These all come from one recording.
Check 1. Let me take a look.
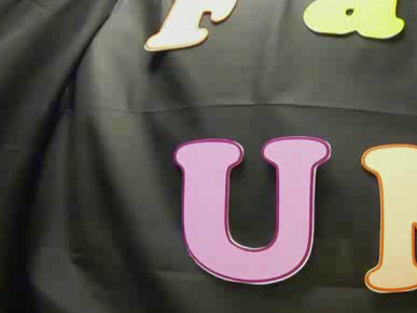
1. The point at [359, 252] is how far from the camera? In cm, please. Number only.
56.1
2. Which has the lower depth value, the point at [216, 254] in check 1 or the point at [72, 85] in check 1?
point at [216, 254] in check 1
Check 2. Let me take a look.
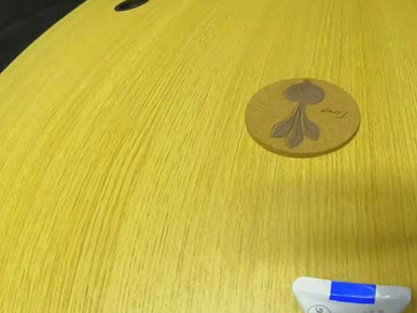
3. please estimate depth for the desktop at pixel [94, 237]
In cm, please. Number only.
20.0
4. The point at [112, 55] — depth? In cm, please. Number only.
34.1
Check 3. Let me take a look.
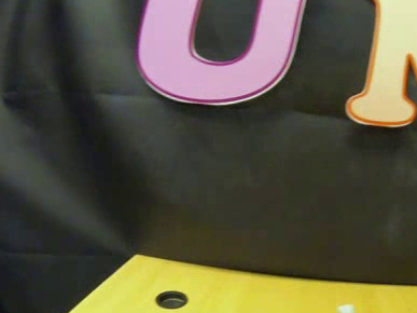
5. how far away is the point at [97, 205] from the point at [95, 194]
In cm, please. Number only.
2.4
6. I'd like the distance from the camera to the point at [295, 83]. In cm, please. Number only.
52.4
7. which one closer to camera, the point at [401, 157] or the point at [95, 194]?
point at [401, 157]
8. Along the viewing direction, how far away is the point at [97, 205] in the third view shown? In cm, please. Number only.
65.1
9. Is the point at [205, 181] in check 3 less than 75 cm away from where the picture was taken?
Yes
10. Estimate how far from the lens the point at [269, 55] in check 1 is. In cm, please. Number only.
72.7
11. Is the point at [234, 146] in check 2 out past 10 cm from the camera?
Yes
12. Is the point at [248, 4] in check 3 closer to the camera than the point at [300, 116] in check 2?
No
